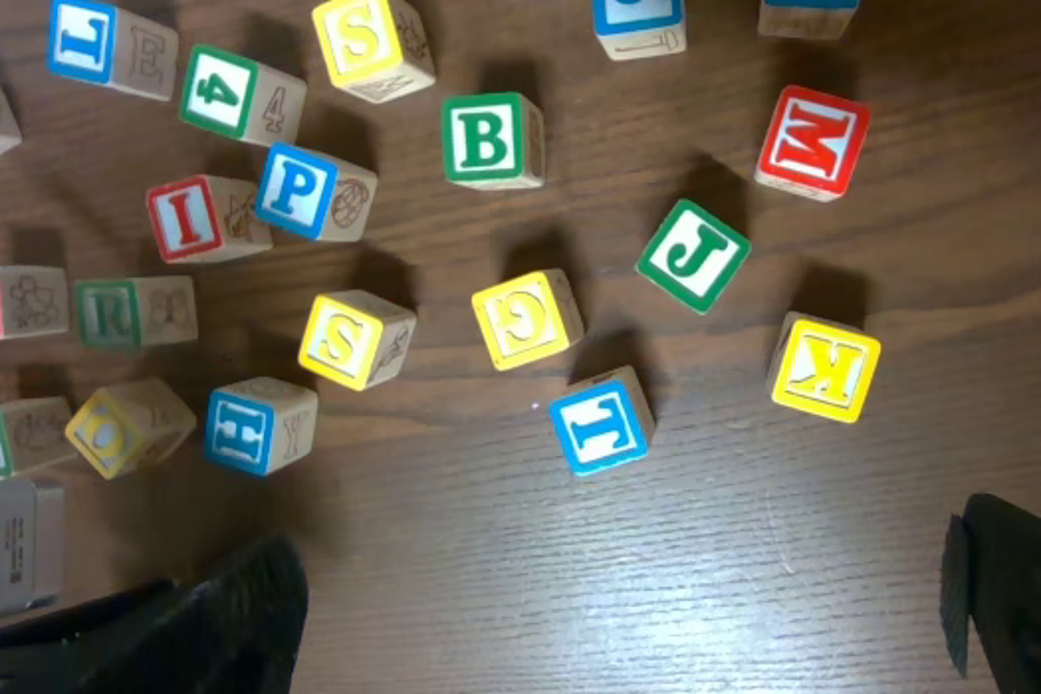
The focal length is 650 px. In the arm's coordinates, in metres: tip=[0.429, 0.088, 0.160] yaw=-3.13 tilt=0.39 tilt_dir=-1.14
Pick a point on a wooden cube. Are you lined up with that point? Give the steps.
Wooden cube: pixel (359, 334)
Where the gripper would land: (682, 392)
Gap right in the image ≈ -0.122 m
Gap up in the image ≈ 0.023 m
Image right, in the arm's axes = (cos(yaw), sin(yaw)) = (cos(-3.13), sin(-3.13)) = (-1.000, -0.012)
Image up, in the arm's axes = (-sin(yaw), cos(yaw)) = (0.012, -1.000)
Move = gap right × image right + gap up × image up = -0.122 × (-1.000, -0.012) + 0.023 × (0.012, -1.000) = (0.122, -0.022) m
New position = tip + move = (0.429, 0.088) + (0.122, -0.022) = (0.551, 0.066) m
Length of the move = √(0.122² + (-0.022)²) = 0.124 m
Lined up (within 0.02 m)? 0.124 ≥ 0.02, so no
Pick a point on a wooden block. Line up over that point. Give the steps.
Wooden block: pixel (112, 48)
Where the gripper would land: (682, 392)
Gap right in the image ≈ -0.222 m
Gap up in the image ≈ 0.135 m
Image right, in the arm's axes = (cos(yaw), sin(yaw)) = (cos(-3.13), sin(-3.13)) = (-1.000, -0.012)
Image up, in the arm's axes = (-sin(yaw), cos(yaw)) = (0.012, -1.000)
Move = gap right × image right + gap up × image up = -0.222 × (-1.000, -0.012) + 0.135 × (0.012, -1.000) = (0.224, -0.132) m
New position = tip + move = (0.429, 0.088) + (0.224, -0.132) = (0.653, -0.044) m
Length of the move = √(0.224² + (-0.132)²) = 0.260 m
Lined up before the move (within 0.02 m)? 0.260 ≥ 0.02, so no
